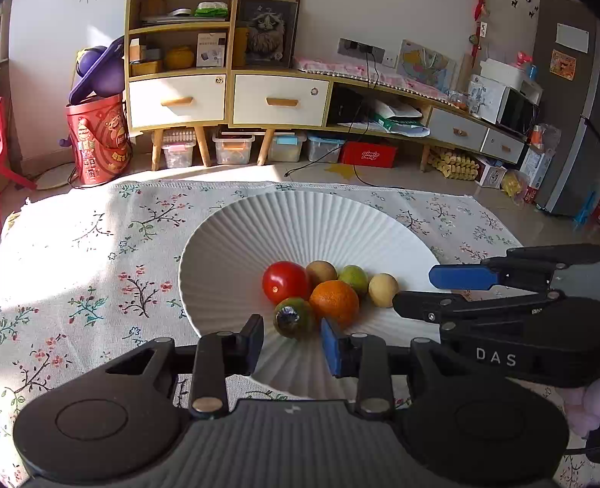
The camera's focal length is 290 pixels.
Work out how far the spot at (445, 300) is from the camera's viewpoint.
Roughly 14.0 cm
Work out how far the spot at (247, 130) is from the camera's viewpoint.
Roughly 109.1 cm
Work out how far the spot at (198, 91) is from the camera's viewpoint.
Roughly 86.9 cm
